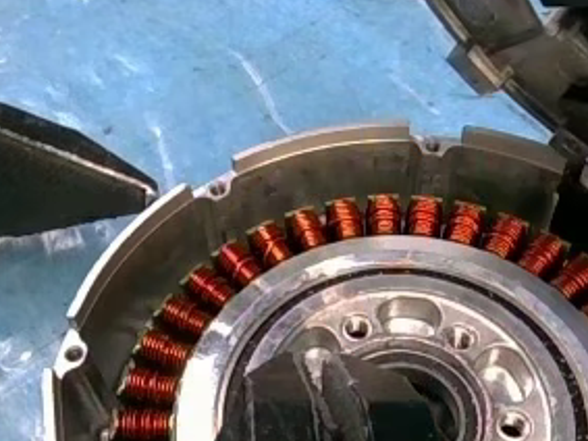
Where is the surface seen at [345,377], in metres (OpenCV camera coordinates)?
(0.006, 0.017, 0.087)

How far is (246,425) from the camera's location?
0.08 meters

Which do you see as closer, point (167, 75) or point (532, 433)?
point (532, 433)

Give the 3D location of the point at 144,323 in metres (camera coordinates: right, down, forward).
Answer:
(-0.023, 0.016, 0.126)

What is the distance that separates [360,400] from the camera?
77mm

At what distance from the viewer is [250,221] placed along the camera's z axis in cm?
13.4

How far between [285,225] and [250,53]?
0.08m

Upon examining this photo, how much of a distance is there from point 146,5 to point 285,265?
119mm

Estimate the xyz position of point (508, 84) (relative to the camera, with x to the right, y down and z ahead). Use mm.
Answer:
(30, -19, 122)

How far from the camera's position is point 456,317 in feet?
0.38

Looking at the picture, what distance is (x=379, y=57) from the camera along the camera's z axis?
0.20m

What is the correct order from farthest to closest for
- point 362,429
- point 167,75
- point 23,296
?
point 167,75 → point 23,296 → point 362,429

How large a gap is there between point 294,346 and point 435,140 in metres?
0.04

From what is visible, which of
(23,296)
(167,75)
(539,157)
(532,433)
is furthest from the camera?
(167,75)

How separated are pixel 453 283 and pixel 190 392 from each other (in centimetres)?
4.1

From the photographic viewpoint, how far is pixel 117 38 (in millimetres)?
209

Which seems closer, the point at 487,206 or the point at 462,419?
the point at 462,419

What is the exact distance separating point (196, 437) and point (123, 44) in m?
0.12

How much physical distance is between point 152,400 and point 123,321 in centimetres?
1.4

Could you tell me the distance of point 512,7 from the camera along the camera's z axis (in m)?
0.11

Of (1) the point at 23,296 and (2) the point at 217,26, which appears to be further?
(2) the point at 217,26

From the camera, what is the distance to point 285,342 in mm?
114

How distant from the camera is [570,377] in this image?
0.11 metres
